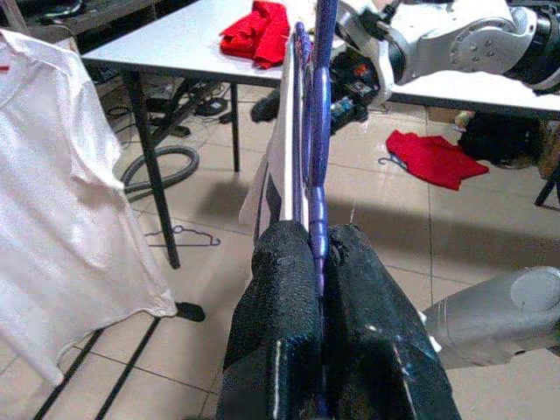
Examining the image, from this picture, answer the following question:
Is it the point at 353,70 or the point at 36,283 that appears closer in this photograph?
the point at 353,70

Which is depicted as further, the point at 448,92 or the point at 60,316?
the point at 60,316

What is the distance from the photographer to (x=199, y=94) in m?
1.041

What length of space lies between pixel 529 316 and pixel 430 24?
0.339 meters

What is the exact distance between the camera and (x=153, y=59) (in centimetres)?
71.0

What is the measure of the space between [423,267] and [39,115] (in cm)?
115.3

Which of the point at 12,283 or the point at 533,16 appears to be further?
the point at 12,283

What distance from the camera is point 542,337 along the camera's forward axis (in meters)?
0.401

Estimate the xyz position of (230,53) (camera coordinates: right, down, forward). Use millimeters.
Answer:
(-110, -334, 740)

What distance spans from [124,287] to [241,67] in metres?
0.639

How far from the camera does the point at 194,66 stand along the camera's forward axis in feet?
2.263

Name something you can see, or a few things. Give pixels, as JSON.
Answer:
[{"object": "blue wire", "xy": [318, 131]}]

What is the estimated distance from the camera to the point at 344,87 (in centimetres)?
29.2

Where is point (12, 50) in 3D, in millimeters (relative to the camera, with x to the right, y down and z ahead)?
(-397, -239, 518)

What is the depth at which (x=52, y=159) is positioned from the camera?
2.088ft

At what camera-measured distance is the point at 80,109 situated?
0.592m

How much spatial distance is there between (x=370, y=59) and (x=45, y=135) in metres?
0.578

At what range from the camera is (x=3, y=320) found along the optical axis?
2.449 feet
